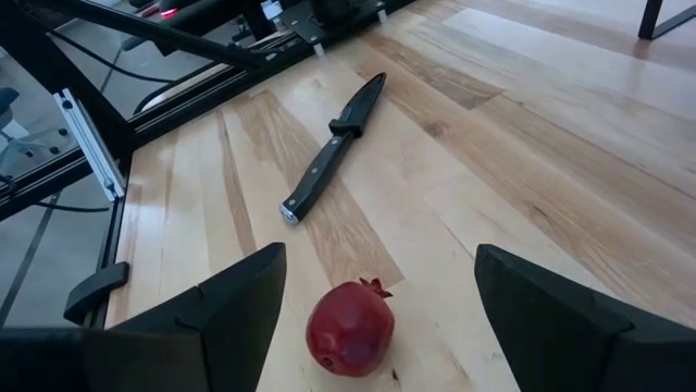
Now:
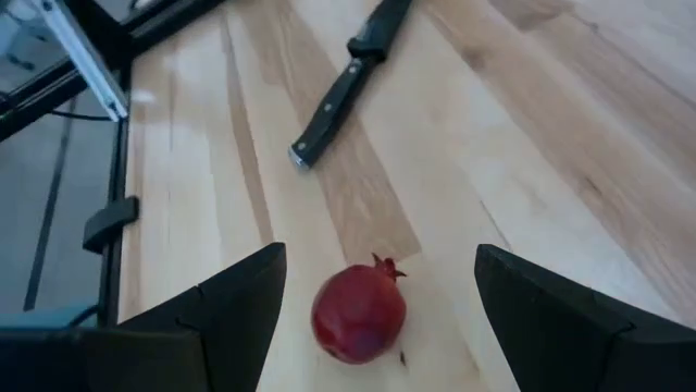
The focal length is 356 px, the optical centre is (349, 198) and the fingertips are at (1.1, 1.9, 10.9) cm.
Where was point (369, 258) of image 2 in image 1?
[358, 281]
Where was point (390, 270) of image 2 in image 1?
[378, 289]
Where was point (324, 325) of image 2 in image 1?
[319, 336]
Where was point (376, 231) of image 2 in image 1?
[362, 266]
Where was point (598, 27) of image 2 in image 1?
[524, 104]
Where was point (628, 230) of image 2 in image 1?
[573, 241]
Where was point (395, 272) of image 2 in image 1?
[382, 292]
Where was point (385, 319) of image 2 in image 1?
[376, 329]
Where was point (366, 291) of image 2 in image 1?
[358, 304]
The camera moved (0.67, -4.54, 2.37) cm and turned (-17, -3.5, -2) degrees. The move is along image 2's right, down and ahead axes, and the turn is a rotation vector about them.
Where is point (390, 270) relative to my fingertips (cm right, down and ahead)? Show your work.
Same point in image 1: (378, 289)
Lens distortion: small
With the camera's turn undone = (378, 289) rotated by (17, 3.5, 2) degrees = (398, 183)
Shift in y = 183 - 270 = -87 px
Pixels from centre = 183 - 198 = -15 px
Depth = (focal length * move down - pixels from centre * move ahead) / shift = (356 * (-4.54) - (-15) * 2.37) / (-87) = (-1616.24 - (-35.55)) / (-87) = -1580.69 / (-87) = 18.2 cm
Right of the camera = (x - centre x) * depth / focal length = (390 - 349) * 18.2 / 356 = 2.1 cm
Down from the camera = (y - centre y) * depth / focal length = (270 - 198) * 18.2 / 356 = 3.7 cm
Offset = (right, down, depth) - fingertips = (2.1, 3.7, 18.2) - (1.1, 1.9, 10.9) = (1.0, 1.8, 7.3) cm
Would closing now pinch that exact spot? no
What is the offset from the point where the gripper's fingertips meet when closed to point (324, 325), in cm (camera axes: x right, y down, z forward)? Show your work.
Same point in image 1: (319, 336)
Lens distortion: small
With the camera's turn undone = (319, 336) rotated by (17, 3.5, 2) degrees = (340, 223)
Shift in y = 223 - 325 = -102 px
Pixels from centre = 223 - 198 = 25 px
Depth = (focal length * move down - pixels from centre * move ahead) / shift = (356 * (-4.54) - 25 * 2.37) / (-102) = (-1616.24 - 59.25) / (-102) = -1675.49 / (-102) = 16.4 cm
Right of the camera = (x - centre x) * depth / focal length = (324 - 349) * 16.4 / 356 = -1.2 cm
Down from the camera = (y - centre y) * depth / focal length = (325 - 198) * 16.4 / 356 = 5.9 cm
Offset = (right, down, depth) - fingertips = (-1.2, 5.9, 16.4) - (1.1, 1.9, 10.9) = (-2.3, 4.0, 5.5) cm
Would closing now pinch that exact spot? no
